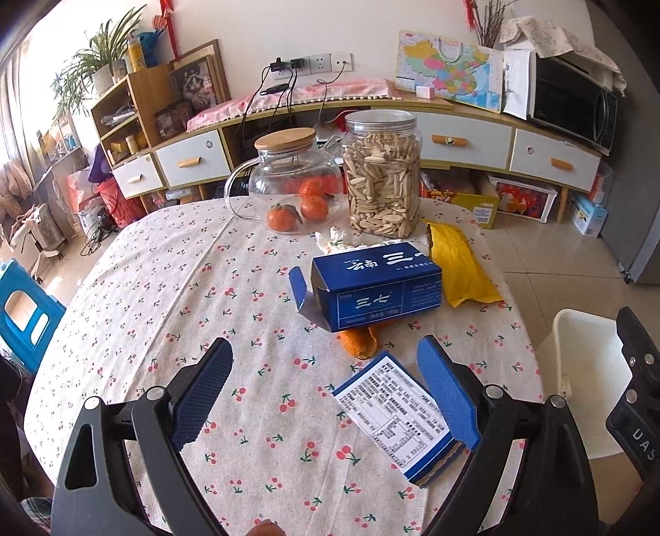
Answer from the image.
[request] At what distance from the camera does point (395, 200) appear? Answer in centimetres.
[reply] about 29.3 cm
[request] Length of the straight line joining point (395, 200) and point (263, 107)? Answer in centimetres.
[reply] about 72.4 cm
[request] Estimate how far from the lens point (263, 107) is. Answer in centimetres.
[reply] about 73.4 cm
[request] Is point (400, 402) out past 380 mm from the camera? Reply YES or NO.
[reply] NO
